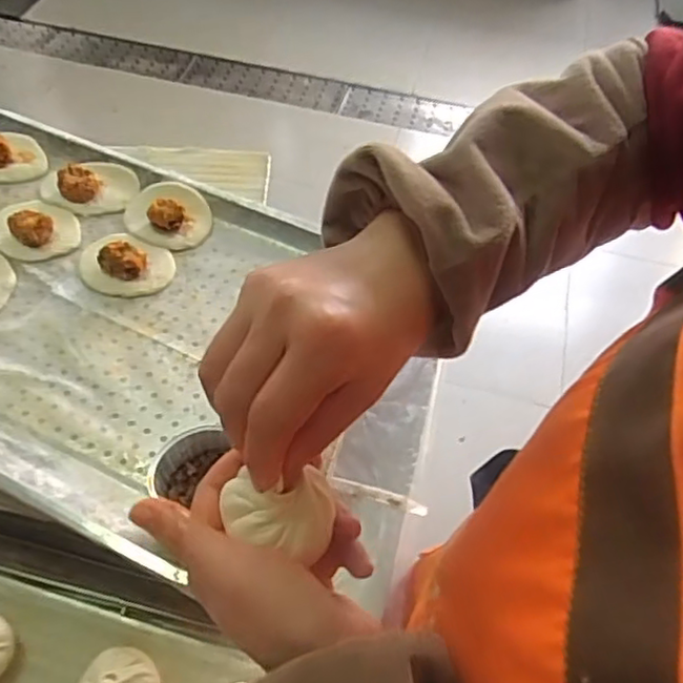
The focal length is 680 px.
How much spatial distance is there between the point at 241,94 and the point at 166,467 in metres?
2.035

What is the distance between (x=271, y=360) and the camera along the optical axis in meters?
0.265

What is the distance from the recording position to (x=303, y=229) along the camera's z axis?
2.442 ft

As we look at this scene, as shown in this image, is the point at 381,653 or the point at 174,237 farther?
the point at 174,237

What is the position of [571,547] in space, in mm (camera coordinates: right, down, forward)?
(80, 72, 236)

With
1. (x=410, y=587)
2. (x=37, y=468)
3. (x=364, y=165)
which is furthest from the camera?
(x=410, y=587)

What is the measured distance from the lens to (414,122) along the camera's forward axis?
232.3 cm

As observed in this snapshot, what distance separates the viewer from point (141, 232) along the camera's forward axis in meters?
0.725

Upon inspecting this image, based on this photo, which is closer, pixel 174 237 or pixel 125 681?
pixel 125 681

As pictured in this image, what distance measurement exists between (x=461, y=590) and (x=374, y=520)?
39.3 cm

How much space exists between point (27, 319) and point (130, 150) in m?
0.258

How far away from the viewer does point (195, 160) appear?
821mm

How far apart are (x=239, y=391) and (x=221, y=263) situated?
1.542 feet

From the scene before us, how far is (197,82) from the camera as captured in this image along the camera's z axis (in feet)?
7.704

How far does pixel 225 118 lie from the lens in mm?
2281

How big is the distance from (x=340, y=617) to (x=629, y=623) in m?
0.116

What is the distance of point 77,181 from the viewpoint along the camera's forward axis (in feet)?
2.421

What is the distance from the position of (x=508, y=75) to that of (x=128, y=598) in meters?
2.649

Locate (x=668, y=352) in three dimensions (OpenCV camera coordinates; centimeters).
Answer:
(11.3, 0.4, 23.5)

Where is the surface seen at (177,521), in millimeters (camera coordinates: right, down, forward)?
(-69, 76, 287)

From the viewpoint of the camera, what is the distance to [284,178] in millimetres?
2216

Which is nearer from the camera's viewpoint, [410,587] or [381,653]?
[381,653]

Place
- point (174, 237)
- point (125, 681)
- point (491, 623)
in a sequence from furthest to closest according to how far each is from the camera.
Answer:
1. point (174, 237)
2. point (125, 681)
3. point (491, 623)
